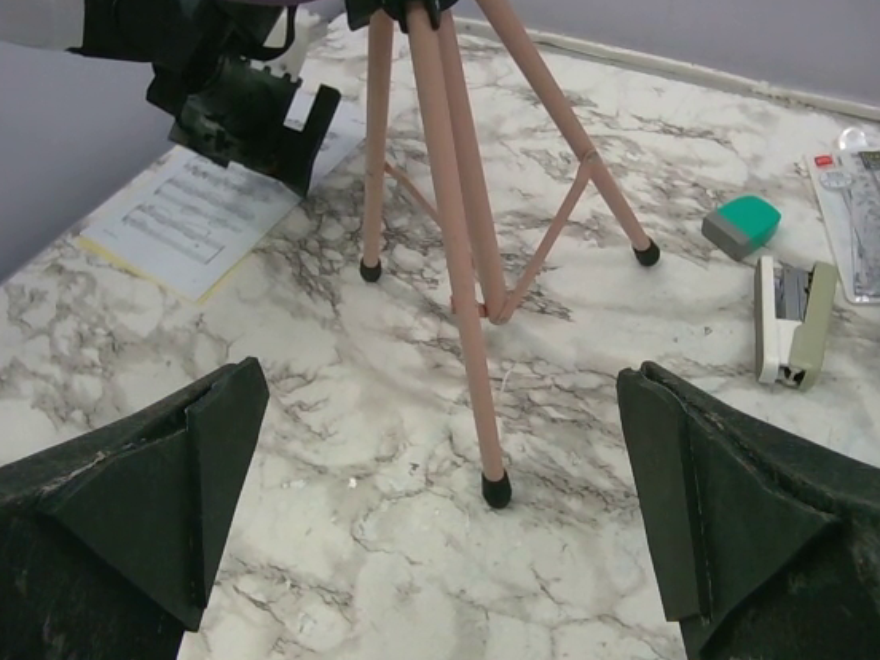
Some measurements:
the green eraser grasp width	5 centimeters.
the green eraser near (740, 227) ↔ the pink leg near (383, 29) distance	34 centimeters.
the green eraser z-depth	51 centimeters.
